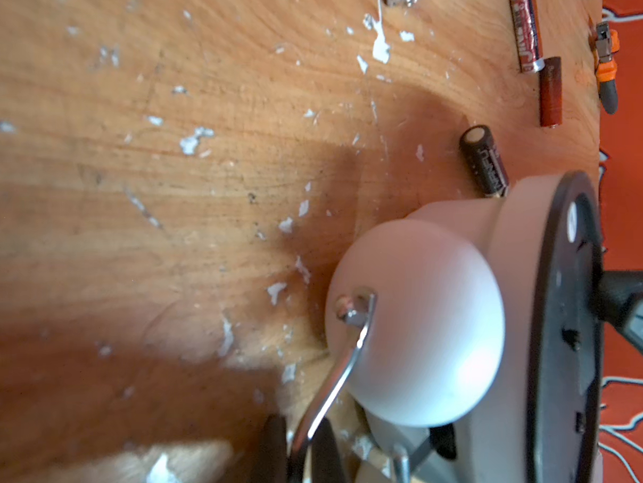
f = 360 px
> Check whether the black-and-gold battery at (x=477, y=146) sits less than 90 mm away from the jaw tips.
No.
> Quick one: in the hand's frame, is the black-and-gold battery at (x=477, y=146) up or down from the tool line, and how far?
Up by 45 mm.
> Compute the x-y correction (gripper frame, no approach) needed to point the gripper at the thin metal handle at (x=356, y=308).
Right by 12 mm, up by 31 mm.
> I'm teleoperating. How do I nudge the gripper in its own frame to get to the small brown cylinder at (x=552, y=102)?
Right by 189 mm, up by 47 mm, forward by 228 mm.
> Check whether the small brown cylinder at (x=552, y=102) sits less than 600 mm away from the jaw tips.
Yes.
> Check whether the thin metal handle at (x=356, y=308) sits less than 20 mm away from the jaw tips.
No.
